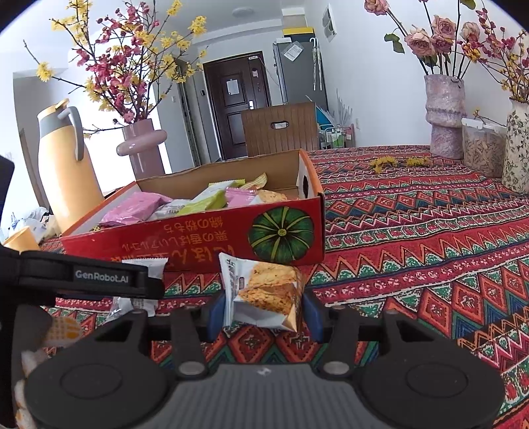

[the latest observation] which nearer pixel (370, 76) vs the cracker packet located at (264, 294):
the cracker packet located at (264, 294)
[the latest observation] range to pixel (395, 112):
106.0 cm
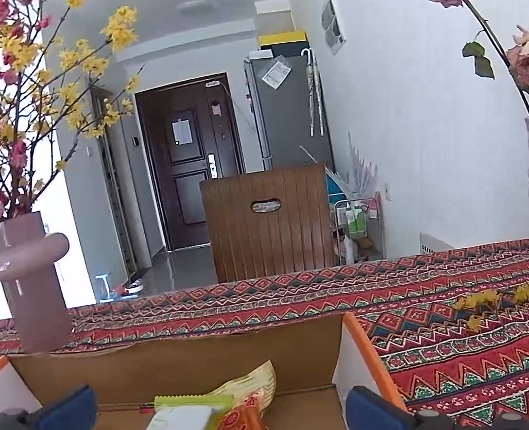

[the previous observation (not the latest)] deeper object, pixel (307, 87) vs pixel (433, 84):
pixel (307, 87)
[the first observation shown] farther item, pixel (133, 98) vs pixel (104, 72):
pixel (133, 98)
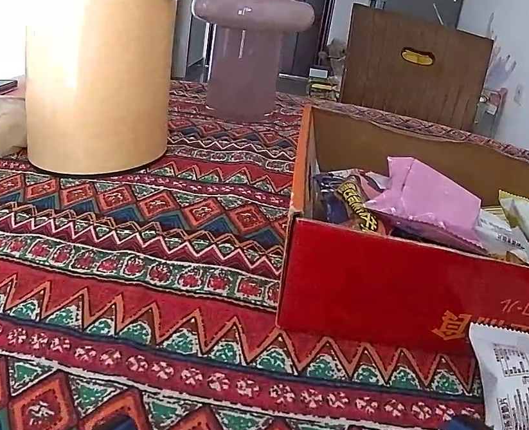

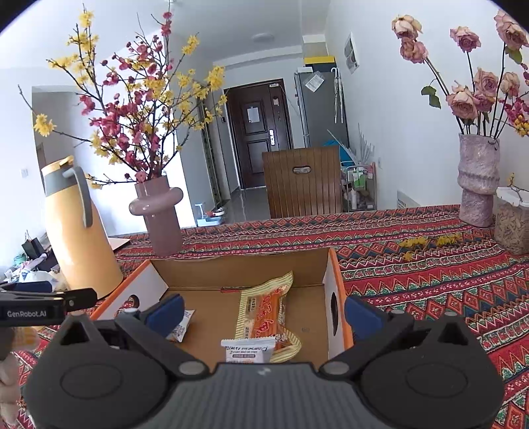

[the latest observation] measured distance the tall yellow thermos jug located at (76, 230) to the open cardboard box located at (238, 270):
34.4 cm
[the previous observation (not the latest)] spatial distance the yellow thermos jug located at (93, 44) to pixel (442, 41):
111.0 cm
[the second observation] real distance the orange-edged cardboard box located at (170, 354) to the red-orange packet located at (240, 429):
9.5 cm
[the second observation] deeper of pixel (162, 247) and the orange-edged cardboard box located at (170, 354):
pixel (162, 247)
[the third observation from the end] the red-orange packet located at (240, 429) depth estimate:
23.4 cm
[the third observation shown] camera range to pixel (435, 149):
43.0 cm
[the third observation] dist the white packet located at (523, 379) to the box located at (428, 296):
6.7 cm
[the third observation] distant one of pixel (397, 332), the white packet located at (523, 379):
pixel (397, 332)
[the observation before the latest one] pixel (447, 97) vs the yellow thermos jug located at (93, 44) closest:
the yellow thermos jug located at (93, 44)
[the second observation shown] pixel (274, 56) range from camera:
299.8 cm
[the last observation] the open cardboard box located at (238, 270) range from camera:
40.5 cm
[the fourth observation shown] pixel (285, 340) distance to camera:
26.8 cm
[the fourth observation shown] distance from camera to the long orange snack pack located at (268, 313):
31.7 cm
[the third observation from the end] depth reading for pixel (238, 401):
27.7 cm
